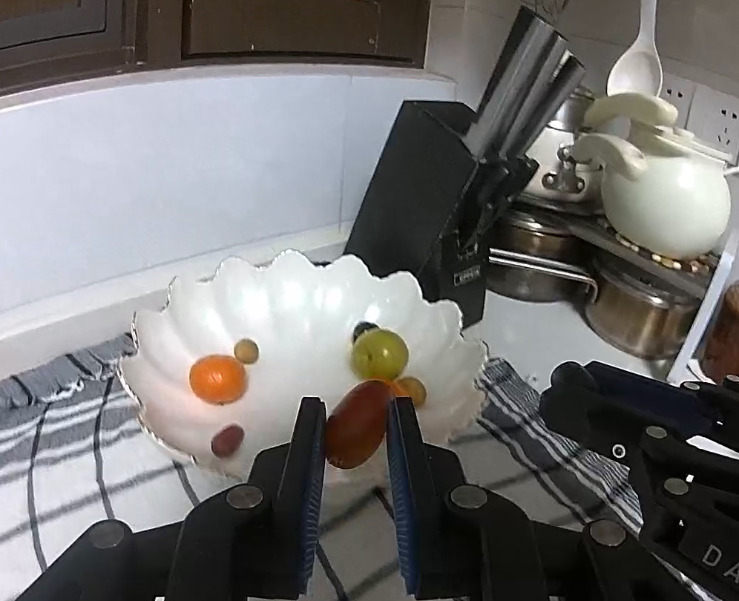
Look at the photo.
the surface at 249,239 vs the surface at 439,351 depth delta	4.0 in
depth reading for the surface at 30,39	13.2 in
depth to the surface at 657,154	14.6 in
